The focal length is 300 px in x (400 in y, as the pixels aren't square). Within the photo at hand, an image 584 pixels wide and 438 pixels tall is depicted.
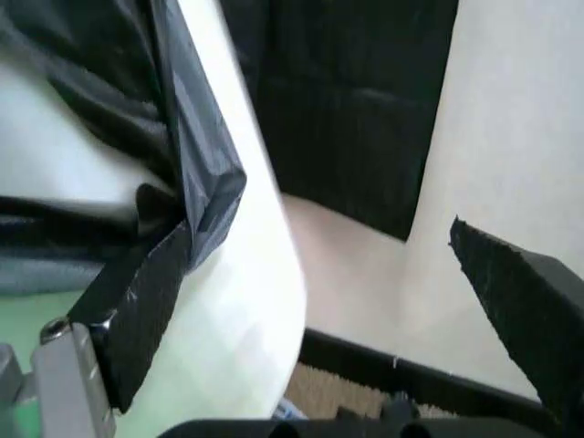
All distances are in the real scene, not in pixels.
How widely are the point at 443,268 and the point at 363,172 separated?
0.15 meters

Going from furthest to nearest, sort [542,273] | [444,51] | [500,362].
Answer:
[500,362], [444,51], [542,273]

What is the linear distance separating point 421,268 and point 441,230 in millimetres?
46

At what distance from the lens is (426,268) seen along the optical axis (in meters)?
0.39

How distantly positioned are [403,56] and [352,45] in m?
0.05

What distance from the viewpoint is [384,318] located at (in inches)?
16.75

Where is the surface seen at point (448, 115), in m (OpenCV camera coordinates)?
(0.184, -0.090, 0.337)

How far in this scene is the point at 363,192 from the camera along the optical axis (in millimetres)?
344

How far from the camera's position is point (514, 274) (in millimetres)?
87

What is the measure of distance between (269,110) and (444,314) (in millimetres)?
309

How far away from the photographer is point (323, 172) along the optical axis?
1.192ft

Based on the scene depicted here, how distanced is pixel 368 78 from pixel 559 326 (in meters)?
0.28

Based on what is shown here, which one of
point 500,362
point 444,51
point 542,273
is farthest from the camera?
point 500,362

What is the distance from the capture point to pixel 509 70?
310 millimetres

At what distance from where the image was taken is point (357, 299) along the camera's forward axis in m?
0.43

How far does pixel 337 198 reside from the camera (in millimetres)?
365

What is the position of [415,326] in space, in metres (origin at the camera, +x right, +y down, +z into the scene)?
(0.180, 0.111, 0.415)

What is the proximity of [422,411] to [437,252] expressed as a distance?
0.19 meters

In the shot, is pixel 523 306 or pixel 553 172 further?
pixel 553 172

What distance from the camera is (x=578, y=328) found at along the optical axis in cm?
6.9

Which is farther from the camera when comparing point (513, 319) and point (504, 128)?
point (504, 128)

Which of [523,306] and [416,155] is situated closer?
[523,306]

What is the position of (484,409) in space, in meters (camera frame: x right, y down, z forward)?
(0.279, 0.201, 0.415)
